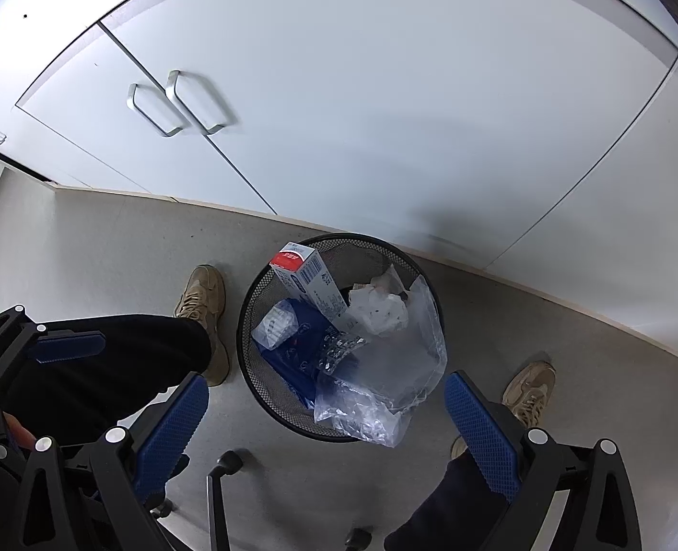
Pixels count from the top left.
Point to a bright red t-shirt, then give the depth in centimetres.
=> I don't see the bright red t-shirt anywhere in the frame.
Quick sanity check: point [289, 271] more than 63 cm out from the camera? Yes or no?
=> No
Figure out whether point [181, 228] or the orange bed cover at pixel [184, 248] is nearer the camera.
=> I can't tell, because I don't see any orange bed cover.
